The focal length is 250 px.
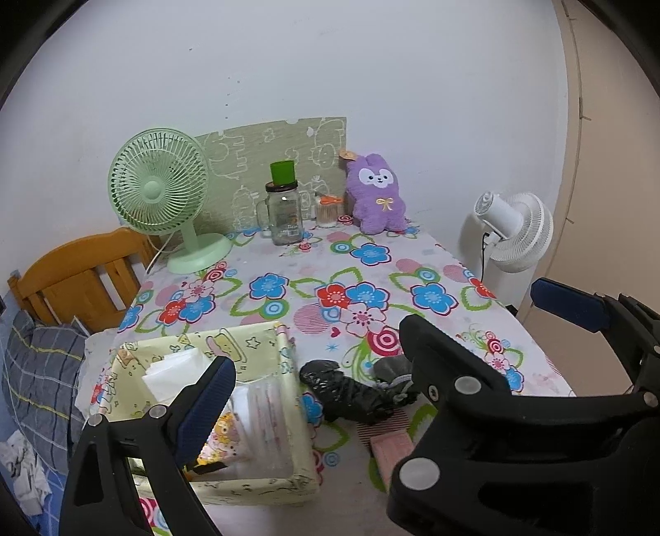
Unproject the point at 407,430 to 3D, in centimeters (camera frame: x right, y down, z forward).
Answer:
(8.0, 15.2, 23.2)

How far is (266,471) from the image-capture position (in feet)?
0.627

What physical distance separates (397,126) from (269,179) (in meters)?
0.383

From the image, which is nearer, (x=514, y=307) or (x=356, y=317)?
(x=356, y=317)

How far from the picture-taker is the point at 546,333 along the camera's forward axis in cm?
100.8

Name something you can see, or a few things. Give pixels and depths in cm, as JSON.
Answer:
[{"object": "yellow fabric bin", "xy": [264, 342], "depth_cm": 24.0}]

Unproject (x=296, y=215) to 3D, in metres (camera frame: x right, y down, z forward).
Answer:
(-0.079, -0.159, 0.540)

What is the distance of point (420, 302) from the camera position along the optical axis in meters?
0.396

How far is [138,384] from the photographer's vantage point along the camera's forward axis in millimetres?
209

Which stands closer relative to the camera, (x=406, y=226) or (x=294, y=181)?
(x=294, y=181)

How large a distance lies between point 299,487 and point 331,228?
57.9 centimetres

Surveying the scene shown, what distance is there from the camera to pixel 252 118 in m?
0.502

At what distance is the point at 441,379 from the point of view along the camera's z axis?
0.204 feet

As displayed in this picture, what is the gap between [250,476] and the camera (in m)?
0.186

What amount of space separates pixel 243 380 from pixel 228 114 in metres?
0.594

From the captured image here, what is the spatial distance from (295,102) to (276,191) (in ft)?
0.853

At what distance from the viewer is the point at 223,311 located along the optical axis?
39.8 cm

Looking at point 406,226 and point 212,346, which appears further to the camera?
point 406,226
